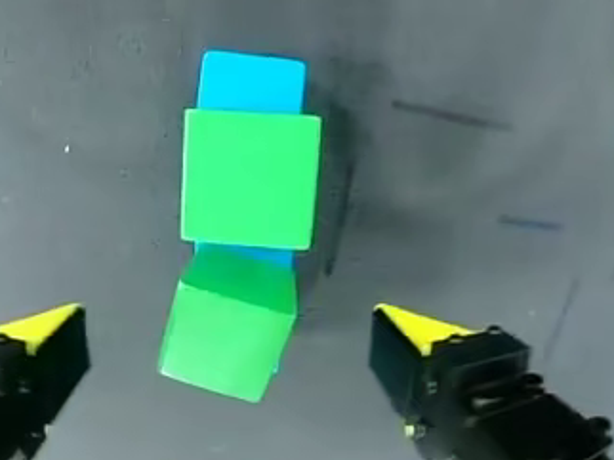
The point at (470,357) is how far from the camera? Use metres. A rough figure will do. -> 0.07 m.
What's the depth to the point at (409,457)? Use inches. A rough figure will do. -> 8 in.
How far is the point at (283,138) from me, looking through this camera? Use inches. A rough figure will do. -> 3 in.
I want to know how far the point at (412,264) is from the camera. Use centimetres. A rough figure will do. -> 16 cm.
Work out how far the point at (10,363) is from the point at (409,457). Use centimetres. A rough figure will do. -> 20 cm.
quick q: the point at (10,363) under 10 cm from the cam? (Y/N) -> Y.
